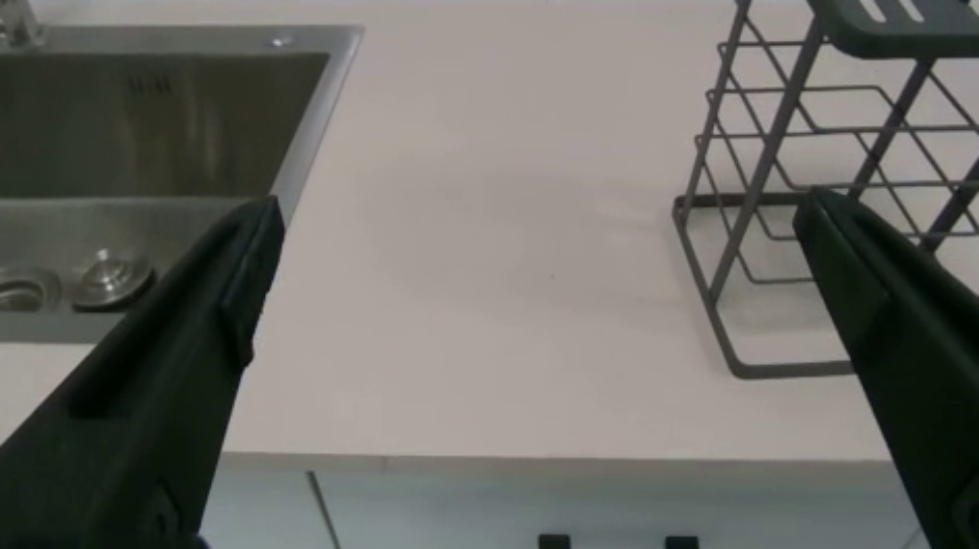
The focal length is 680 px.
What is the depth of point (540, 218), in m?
0.460
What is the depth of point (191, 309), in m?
0.096
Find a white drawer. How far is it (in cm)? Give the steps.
Pixel: (436, 533)
Endpoints: (337, 532), (909, 532)
Size in pixels = 909 - 337 = 572 px
Real size ~ 34.5 cm
Depth = focal length * real size / size in pixels = 680 * 34.5 / 572 = 41.0 cm
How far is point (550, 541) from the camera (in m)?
0.411
